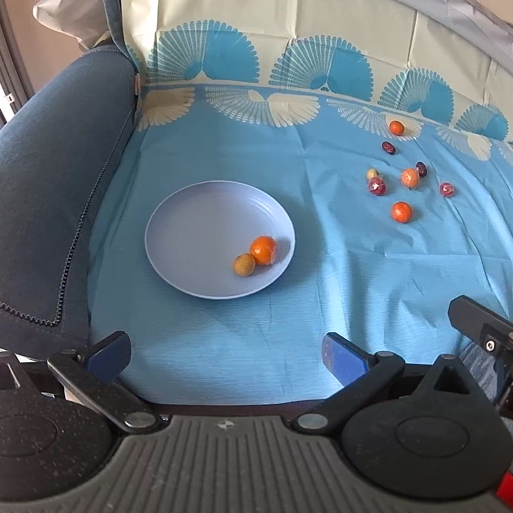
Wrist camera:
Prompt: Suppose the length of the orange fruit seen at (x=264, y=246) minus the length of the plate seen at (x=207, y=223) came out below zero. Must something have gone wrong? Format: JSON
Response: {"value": "no"}

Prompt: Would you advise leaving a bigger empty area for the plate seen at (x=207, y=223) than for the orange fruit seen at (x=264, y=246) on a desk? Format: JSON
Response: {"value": "yes"}

